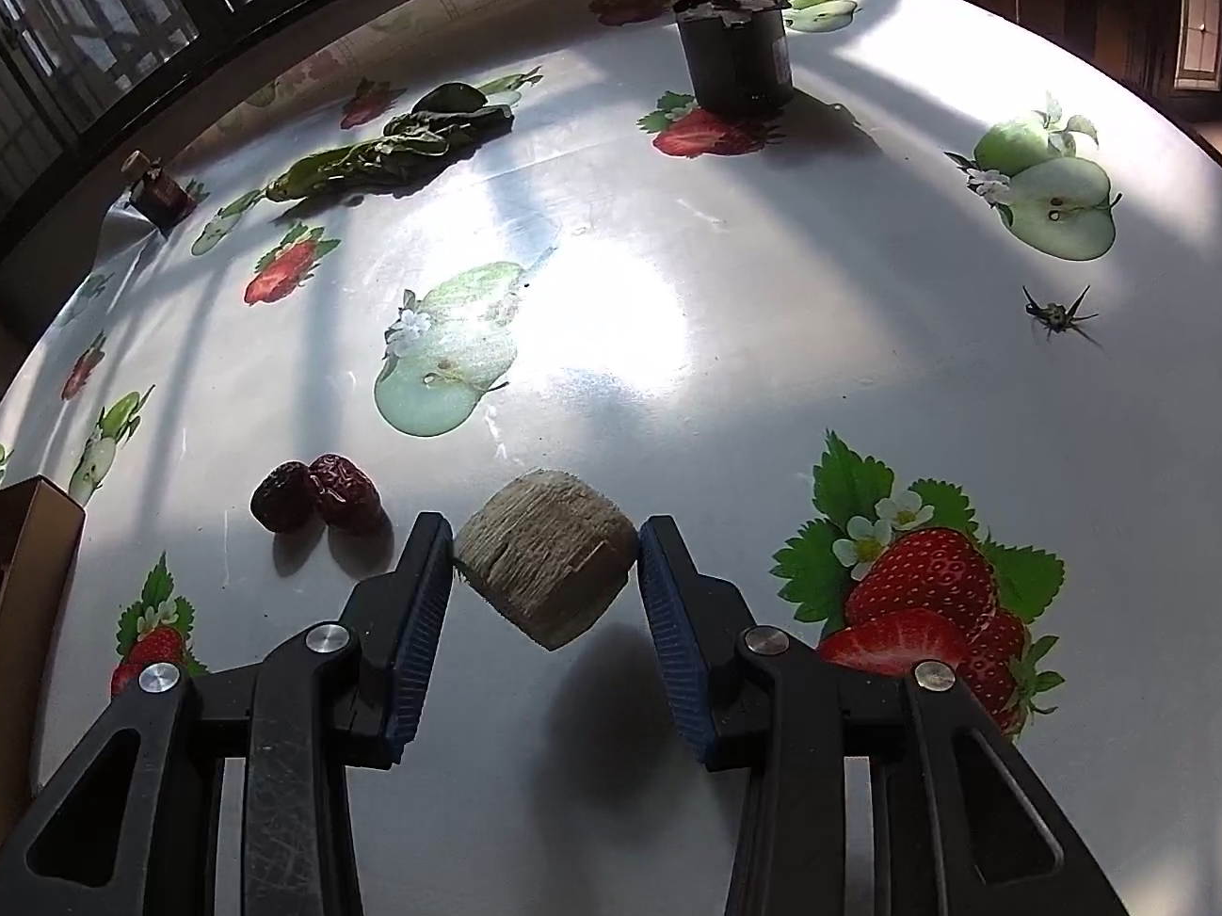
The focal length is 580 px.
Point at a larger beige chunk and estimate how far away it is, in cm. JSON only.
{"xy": [546, 550], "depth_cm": 10.6}
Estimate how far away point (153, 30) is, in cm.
104.2
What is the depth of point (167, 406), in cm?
29.0
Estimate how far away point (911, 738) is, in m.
0.05
